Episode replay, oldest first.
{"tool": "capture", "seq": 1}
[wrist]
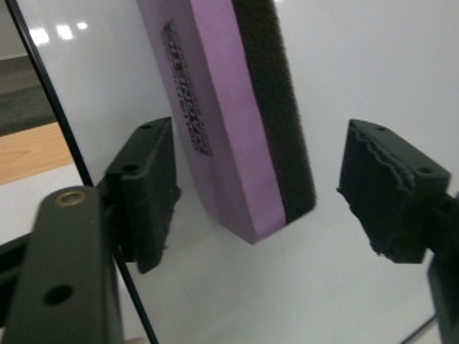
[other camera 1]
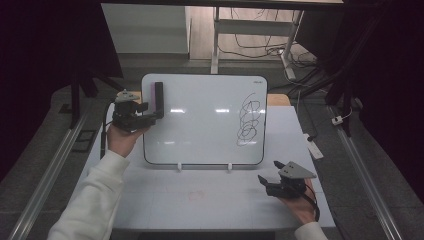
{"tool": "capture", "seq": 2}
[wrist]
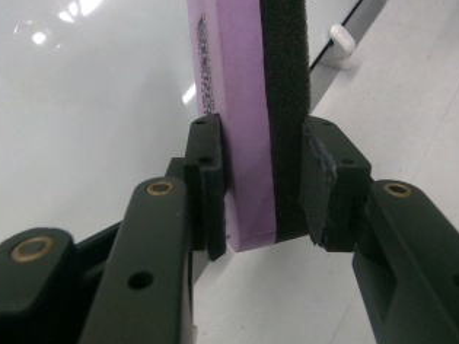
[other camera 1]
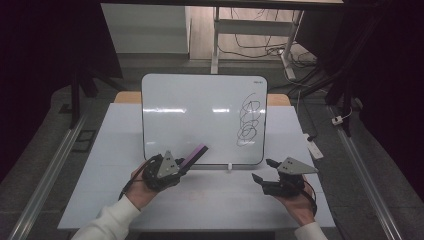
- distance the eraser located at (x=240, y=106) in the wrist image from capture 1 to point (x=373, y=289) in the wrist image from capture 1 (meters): 0.17
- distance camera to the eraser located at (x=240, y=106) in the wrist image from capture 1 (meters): 0.10
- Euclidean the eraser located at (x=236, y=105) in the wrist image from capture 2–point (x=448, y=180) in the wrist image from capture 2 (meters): 0.16
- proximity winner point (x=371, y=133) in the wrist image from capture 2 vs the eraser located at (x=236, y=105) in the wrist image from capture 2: eraser located at (x=236, y=105) in the wrist image from capture 2
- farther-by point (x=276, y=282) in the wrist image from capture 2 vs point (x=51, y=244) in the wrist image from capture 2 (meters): 0.12
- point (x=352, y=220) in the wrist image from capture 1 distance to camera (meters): 0.19
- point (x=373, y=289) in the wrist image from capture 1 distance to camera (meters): 0.21
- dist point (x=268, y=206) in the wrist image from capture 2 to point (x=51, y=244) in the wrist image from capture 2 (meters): 0.06
